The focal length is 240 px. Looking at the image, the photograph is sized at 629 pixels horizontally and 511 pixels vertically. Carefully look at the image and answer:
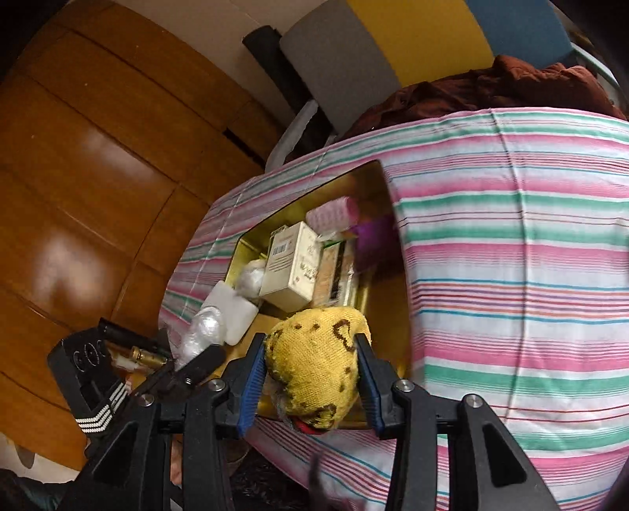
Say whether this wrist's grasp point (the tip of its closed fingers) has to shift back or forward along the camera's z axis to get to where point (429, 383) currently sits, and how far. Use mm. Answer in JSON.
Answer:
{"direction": "forward", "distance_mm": 37}

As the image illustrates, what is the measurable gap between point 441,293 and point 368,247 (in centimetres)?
8.6

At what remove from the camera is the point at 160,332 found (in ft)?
2.195

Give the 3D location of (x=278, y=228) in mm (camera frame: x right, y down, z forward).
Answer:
(-50, -76, 390)

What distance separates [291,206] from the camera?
0.352 metres

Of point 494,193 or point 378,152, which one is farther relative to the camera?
point 378,152

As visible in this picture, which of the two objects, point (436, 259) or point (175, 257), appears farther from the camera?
point (175, 257)

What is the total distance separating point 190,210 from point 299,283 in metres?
0.954

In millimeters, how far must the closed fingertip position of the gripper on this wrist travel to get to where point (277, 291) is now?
141

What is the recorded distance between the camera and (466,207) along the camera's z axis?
0.696 feet

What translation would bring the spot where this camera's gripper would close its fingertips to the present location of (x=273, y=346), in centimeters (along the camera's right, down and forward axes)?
(-1.7, -0.5, -2.5)

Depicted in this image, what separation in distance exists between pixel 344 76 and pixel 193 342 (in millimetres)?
997

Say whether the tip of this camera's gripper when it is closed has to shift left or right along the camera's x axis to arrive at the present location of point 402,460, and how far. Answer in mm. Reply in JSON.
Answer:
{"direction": "right", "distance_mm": 23}

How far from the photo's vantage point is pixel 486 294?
16.6 cm

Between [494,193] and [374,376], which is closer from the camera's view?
[374,376]

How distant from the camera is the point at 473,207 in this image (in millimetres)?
207

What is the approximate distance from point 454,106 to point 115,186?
48.20 inches

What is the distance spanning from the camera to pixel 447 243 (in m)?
0.212

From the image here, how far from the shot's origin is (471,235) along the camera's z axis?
197 millimetres

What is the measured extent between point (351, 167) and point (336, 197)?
3.95 inches

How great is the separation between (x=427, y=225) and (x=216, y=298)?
0.288 meters

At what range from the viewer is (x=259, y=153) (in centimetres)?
123.5

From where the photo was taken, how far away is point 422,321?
0.197 meters

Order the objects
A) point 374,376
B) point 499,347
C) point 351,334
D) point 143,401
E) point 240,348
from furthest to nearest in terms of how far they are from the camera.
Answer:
1. point 240,348
2. point 499,347
3. point 351,334
4. point 374,376
5. point 143,401

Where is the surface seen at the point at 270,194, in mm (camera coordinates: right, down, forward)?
(-92, -192, 552)

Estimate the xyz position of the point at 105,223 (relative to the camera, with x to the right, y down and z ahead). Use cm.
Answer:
(-84.4, -21.3, 72.2)

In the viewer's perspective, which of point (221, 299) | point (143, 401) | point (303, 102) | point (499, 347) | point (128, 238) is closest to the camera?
point (143, 401)
